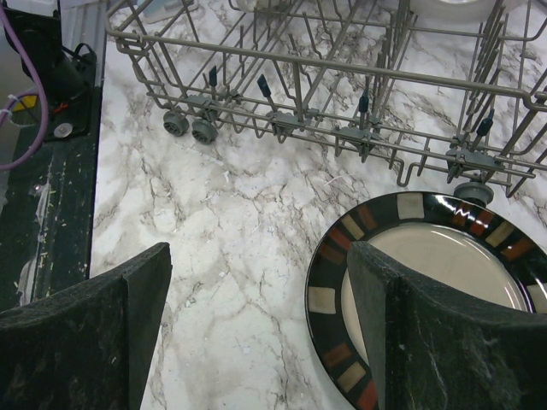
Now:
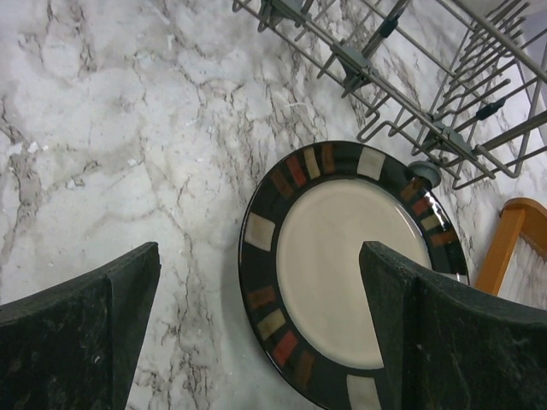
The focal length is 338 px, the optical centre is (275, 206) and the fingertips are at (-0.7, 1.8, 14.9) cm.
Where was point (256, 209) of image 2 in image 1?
[314, 282]
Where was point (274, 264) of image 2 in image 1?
[343, 323]
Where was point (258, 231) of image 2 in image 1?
[320, 299]
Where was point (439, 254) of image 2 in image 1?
[520, 267]
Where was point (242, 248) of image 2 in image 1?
[309, 318]
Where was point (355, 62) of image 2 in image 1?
[354, 137]
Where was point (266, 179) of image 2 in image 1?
[315, 255]
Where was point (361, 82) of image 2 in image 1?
[367, 148]
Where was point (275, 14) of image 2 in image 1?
[284, 129]
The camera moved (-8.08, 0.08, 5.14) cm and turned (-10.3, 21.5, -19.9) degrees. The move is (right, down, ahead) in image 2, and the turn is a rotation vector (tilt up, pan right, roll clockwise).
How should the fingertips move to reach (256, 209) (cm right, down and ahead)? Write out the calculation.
Match in image 1: (314, 282)
Lens distortion: small
Corrected for the turn = (314, 282) rotated by (10.3, -21.5, 19.9) degrees = (169, 209)
Shift in x = 169 - 256 = -87 px
Pixels from centre = 169 - 275 = -106 px
Depth = (focal length · move right - pixels from centre · move ahead) / shift = (338 · (-8.08) - (-106) · 5.14) / (-87) = (-2731.04 - (-544.84)) / (-87) = -2186.2 / (-87) = 25.1 cm
Right of the camera = (x - centre x) · depth / focal length = (256 - 275) · 25.1 / 338 = -1.4 cm
Down from the camera = (y - centre y) · depth / focal length = (209 - 206) · 25.1 / 338 = 0.2 cm
Offset = (right, down, depth) - fingertips = (-1.4, 0.2, 25.1) - (-0.7, 1.8, 14.9) = (-0.7, -1.6, 10.2) cm
Is that point where the fingertips would close? no
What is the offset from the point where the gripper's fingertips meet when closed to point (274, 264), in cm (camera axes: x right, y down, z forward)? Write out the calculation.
Match in image 1: (343, 323)
Lens distortion: small
Corrected for the turn = (343, 323) rotated by (10.3, -21.5, 19.9) degrees = (184, 254)
Shift in x = 184 - 274 = -90 px
Pixels from centre = 184 - 275 = -91 px
Depth = (focal length · move right - pixels from centre · move ahead) / shift = (338 · (-8.08) - (-91) · 5.14) / (-90) = (-2731.04 - (-467.74)) / (-90) = -2263.3 / (-90) = 25.1 cm
Right of the camera = (x - centre x) · depth / focal length = (274 - 275) · 25.1 / 338 = -0.1 cm
Down from the camera = (y - centre y) · depth / focal length = (264 - 206) · 25.1 / 338 = 4.3 cm
Offset = (right, down, depth) - fingertips = (-0.1, 4.3, 25.1) - (-0.7, 1.8, 14.9) = (0.6, 2.5, 10.2) cm
Is that point where the fingertips would close? no
